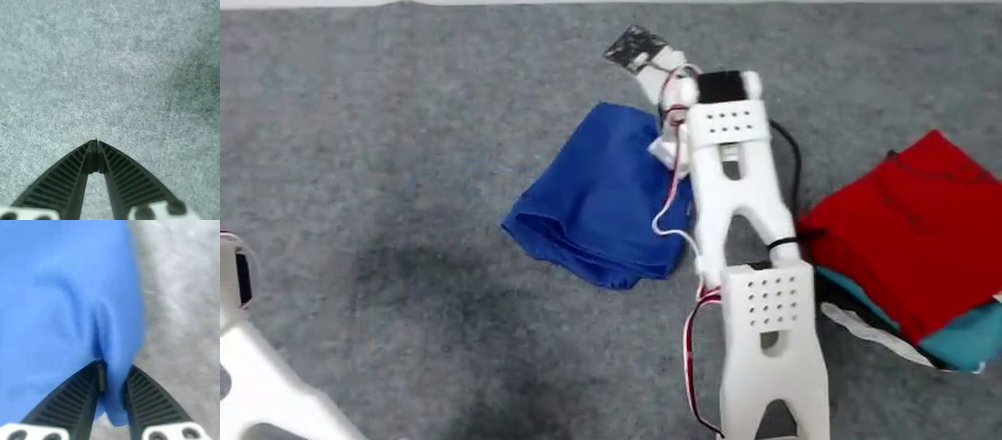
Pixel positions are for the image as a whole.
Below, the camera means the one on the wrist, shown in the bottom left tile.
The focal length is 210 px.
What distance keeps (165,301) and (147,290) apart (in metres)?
0.015

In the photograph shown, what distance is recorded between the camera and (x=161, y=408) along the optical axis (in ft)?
0.284

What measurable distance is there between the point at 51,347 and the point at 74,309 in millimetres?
30

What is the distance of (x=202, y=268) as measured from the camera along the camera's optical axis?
142mm

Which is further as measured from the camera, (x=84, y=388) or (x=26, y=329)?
(x=26, y=329)

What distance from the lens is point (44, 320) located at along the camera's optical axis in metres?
0.138

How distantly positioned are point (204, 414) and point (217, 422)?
0.62 inches

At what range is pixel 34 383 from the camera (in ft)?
0.468

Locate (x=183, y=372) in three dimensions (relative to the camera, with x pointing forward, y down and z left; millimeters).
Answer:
(156, 33, -57)

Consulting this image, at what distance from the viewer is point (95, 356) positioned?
13.7 cm

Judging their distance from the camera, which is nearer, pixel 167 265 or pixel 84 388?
pixel 84 388

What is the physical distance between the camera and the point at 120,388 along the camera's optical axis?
0.120m

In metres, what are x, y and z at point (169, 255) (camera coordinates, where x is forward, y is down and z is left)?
(0.140, -0.051, -0.041)

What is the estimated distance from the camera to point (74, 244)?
13.0 centimetres

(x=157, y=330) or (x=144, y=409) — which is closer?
(x=144, y=409)

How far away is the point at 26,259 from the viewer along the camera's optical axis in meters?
0.132

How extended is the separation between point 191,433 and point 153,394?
24 mm

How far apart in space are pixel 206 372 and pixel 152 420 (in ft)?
0.317

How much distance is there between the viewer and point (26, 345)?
0.459 feet

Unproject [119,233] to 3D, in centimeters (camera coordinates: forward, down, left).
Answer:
(12.7, -5.9, -0.6)

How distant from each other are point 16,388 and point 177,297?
0.417ft
